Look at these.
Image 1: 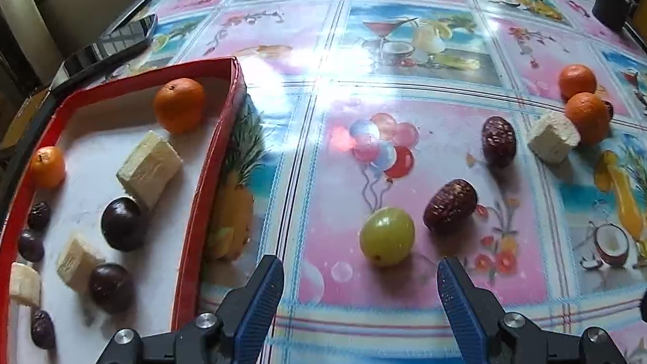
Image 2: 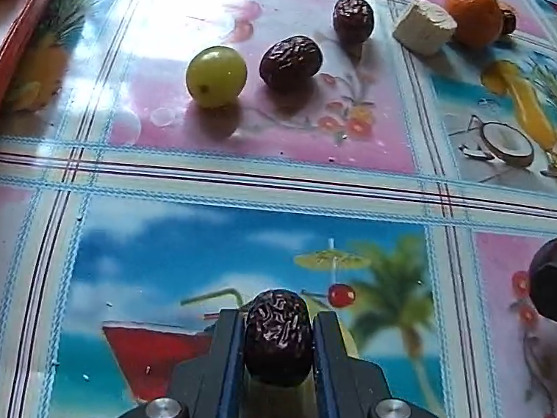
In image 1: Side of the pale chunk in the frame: left.
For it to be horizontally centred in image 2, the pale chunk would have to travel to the left.
